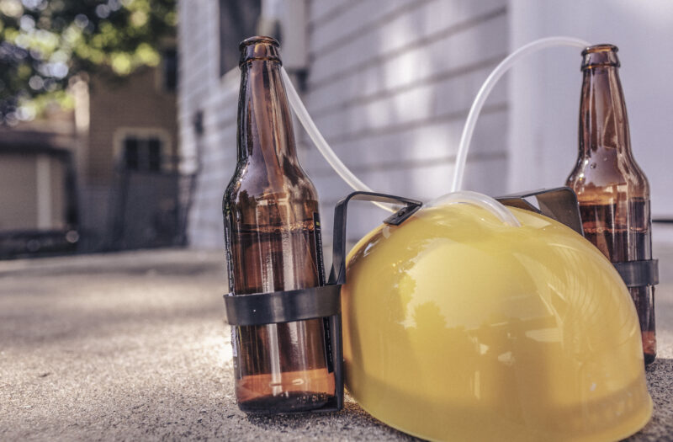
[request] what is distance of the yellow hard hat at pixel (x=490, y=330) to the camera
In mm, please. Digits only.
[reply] 434
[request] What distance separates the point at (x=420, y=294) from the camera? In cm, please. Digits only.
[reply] 45.6
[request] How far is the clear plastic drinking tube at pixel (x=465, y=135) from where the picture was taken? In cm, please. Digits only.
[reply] 57.0
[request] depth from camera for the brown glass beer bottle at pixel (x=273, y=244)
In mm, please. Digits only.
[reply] 480
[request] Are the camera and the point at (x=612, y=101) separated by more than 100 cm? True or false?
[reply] false
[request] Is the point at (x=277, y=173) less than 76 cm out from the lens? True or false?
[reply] true
